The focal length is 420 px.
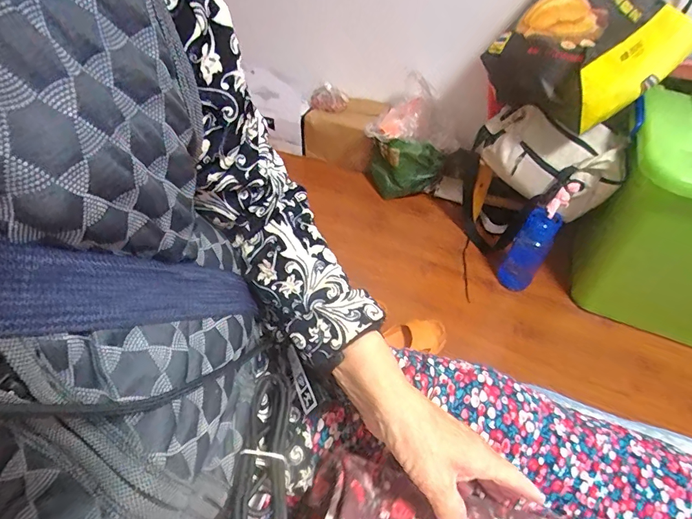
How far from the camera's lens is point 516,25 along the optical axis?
1065mm

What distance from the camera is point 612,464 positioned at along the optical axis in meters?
0.402

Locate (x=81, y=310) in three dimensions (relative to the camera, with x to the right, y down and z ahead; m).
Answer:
(-0.119, 0.023, 0.189)

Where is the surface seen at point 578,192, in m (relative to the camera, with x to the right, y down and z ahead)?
(0.607, -0.175, 1.095)

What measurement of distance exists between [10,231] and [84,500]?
0.402 ft

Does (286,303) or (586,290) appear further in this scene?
(586,290)

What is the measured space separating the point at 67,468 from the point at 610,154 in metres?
1.216

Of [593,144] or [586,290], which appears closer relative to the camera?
[593,144]

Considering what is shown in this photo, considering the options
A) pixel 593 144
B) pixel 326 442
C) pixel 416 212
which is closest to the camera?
pixel 326 442

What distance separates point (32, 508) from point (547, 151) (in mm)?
1311

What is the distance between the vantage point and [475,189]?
140.5 centimetres

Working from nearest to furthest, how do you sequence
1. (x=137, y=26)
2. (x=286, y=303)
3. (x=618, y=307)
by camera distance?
(x=137, y=26)
(x=286, y=303)
(x=618, y=307)

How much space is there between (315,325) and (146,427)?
152mm

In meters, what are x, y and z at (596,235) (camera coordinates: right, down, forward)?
(0.770, -0.075, 1.289)

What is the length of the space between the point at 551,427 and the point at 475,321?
82.3 cm

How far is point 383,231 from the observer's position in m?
1.474

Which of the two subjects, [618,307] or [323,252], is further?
[618,307]

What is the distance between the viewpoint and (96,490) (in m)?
0.190

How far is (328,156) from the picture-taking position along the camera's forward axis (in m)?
1.654

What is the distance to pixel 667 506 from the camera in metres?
0.383

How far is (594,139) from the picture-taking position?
1135 millimetres

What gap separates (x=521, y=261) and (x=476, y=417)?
100.0cm

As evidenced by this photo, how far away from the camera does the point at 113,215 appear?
18.3 centimetres
